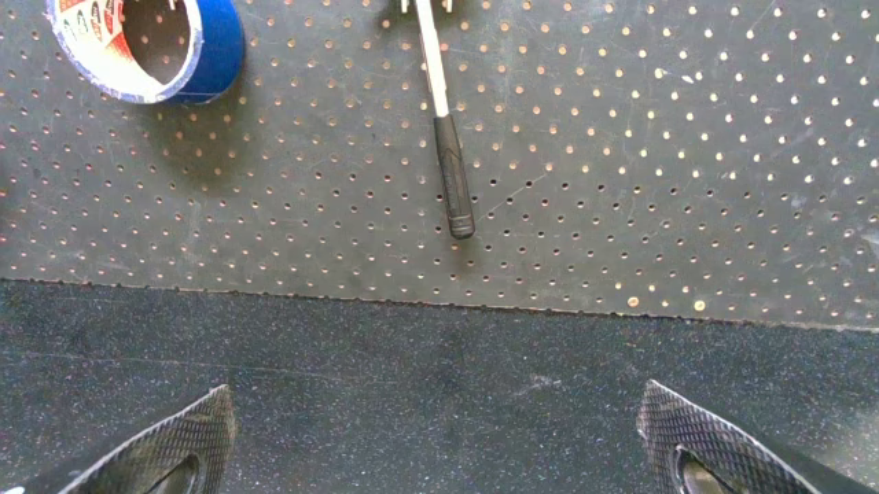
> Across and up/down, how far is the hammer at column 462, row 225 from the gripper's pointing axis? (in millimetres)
It's 14 millimetres to the right and 65 millimetres down.
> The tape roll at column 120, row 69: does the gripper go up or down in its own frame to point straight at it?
Move the gripper up.
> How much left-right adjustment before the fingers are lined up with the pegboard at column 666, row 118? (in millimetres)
150 millimetres to the right, roughly.
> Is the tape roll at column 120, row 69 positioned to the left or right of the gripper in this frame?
Left, I think.
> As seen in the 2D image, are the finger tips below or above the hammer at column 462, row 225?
In the 2D image, the finger tips are below the hammer at column 462, row 225.
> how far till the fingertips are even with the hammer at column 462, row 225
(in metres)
Still 0.224 metres.
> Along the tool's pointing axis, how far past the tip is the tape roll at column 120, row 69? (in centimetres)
Roughly 23.6 centimetres ahead of the tips.
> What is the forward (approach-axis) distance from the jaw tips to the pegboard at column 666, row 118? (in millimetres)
Something like 238 millimetres.
